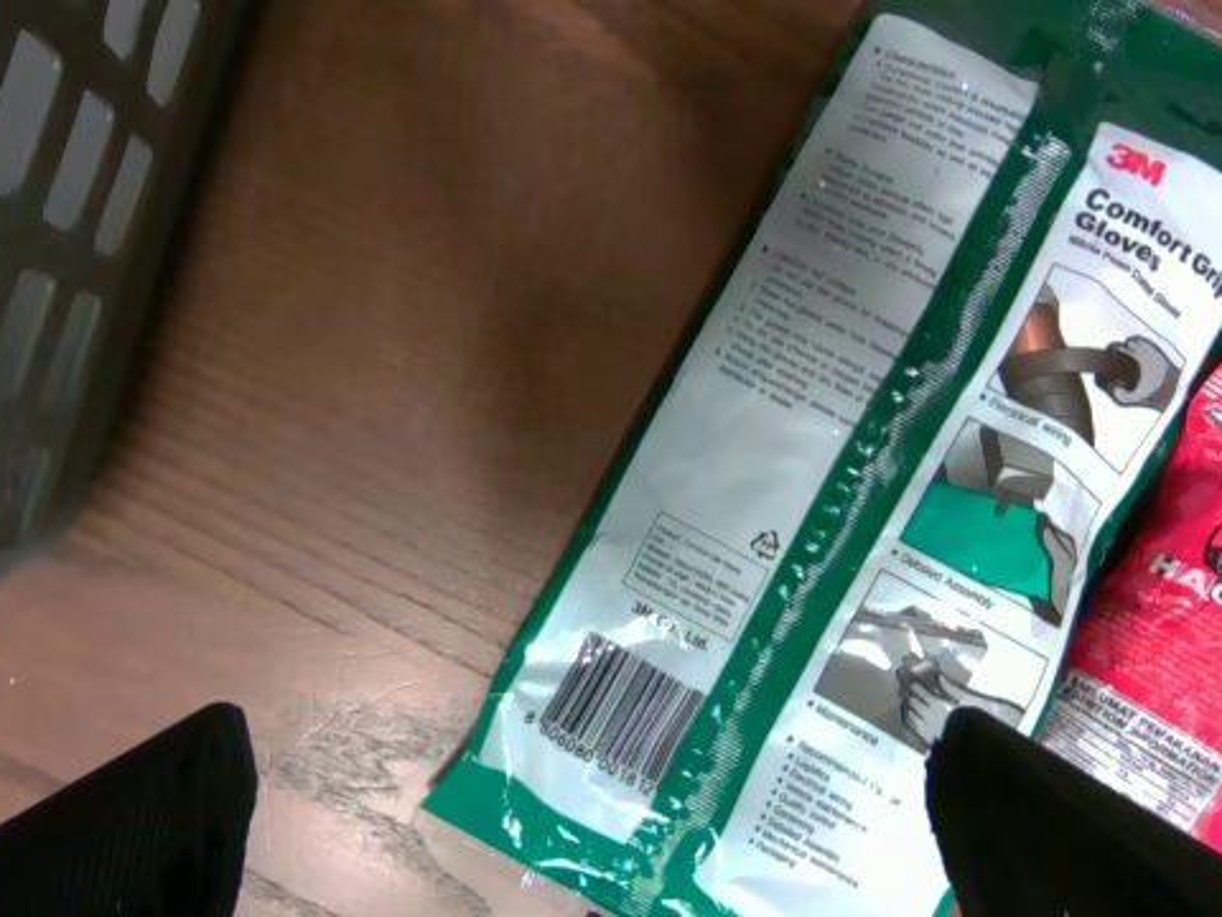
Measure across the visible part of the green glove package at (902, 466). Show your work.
Actual span ≈ 12.7 cm
Opposite edges: (682, 349), (1094, 568)
Apparent span = √((1094 - 682)² + (568 - 349)²) = 467 px
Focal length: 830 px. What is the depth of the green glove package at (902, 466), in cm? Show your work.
Depth = focal length × actual span / apparent span = 830 × 12.7 / 467 = 22.6 cm
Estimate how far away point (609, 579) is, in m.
0.226
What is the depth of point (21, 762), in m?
0.228
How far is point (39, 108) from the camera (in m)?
0.146
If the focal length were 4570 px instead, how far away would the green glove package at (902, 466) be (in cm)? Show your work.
Depth = focal length × actual span / apparent span = 4570 × 12.7 / 467 = 124.3 cm
